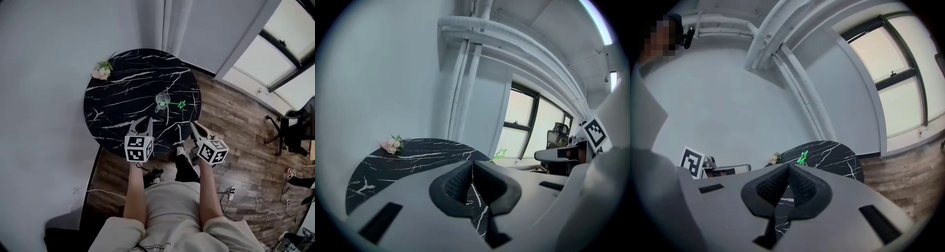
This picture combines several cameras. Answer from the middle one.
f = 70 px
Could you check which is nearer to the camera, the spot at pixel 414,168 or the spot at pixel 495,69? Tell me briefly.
The spot at pixel 414,168 is closest.

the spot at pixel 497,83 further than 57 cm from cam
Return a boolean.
True

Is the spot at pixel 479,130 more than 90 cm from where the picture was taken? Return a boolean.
True

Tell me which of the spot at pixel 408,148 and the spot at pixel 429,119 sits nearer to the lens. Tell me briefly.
The spot at pixel 408,148, I think.

